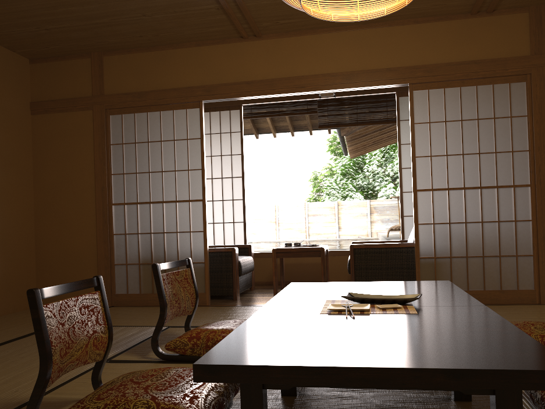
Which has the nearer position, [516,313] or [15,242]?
[516,313]

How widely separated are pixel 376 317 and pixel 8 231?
3.98 m

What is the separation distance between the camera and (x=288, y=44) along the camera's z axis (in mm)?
4771

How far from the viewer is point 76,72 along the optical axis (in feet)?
16.9

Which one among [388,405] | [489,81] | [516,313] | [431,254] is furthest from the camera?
[431,254]

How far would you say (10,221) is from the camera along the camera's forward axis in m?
4.82

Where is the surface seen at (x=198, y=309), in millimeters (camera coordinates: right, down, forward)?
(-666, 950, 4618)

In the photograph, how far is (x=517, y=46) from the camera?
4.42m

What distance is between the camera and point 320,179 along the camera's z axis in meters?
20.8

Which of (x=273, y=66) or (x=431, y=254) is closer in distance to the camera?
(x=273, y=66)

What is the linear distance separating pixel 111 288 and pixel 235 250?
127 cm

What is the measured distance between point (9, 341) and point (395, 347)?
9.81 feet

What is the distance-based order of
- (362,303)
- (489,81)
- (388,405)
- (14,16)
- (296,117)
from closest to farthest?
1. (388,405)
2. (362,303)
3. (14,16)
4. (489,81)
5. (296,117)

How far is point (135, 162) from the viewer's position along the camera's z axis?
887cm

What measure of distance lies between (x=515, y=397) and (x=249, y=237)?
11.4 m

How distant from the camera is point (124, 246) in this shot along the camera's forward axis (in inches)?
342

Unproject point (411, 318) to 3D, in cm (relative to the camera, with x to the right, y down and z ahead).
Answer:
(54, 44, 200)

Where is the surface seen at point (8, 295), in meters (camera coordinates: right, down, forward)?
(-2.45, 0.85, 4.73)

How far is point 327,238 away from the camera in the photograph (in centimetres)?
1226

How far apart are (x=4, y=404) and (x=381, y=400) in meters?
1.61

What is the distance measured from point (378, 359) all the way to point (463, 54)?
12.4 ft

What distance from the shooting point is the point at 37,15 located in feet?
13.8

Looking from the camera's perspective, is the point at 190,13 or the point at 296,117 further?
the point at 296,117
